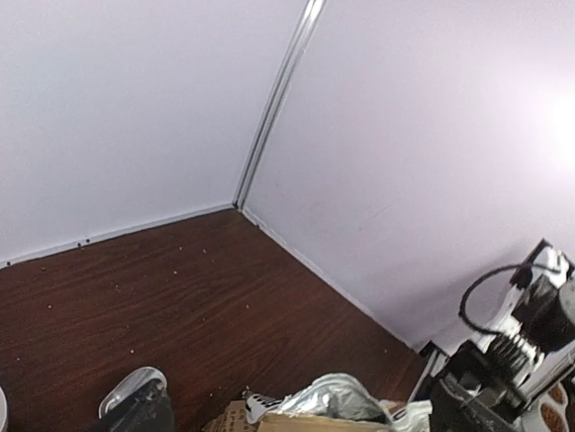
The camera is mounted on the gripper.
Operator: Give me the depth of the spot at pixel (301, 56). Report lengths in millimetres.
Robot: 850 millimetres
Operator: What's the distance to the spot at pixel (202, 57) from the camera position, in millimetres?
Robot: 666 millimetres
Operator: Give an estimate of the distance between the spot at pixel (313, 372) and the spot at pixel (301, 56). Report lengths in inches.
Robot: 30.8 inches
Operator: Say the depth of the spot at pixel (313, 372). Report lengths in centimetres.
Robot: 59.0 centimetres
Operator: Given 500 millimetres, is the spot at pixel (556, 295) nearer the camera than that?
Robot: Yes
